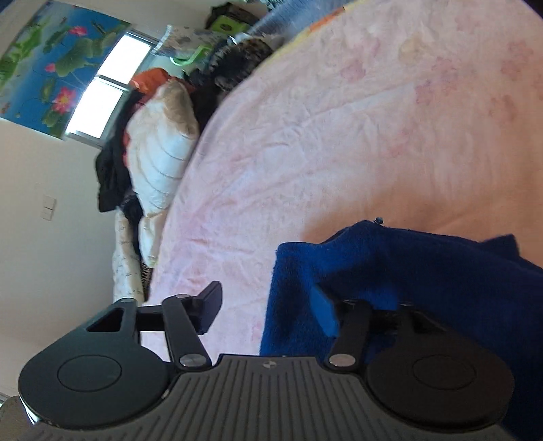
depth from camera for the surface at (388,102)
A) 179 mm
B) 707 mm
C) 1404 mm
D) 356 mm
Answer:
A
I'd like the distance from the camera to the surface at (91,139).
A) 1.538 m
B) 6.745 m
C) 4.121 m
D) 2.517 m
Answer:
A
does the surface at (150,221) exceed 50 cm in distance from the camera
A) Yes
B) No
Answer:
A
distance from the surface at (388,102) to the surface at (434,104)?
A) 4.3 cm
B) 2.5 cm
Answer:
A
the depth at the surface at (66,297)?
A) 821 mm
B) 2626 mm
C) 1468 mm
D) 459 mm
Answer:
C
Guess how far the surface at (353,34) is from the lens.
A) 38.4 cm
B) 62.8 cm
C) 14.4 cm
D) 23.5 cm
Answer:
D
